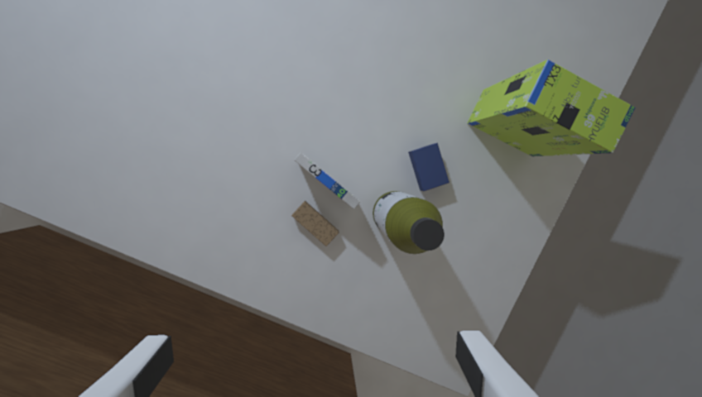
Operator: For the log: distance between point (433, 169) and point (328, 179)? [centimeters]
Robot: 14.6
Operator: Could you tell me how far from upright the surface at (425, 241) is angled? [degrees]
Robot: 90
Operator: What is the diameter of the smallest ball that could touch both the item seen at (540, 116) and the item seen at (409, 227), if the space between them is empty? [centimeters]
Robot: 12.8
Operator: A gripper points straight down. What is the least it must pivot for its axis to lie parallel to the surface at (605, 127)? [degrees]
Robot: 90
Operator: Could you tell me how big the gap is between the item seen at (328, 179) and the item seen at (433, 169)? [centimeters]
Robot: 8.7
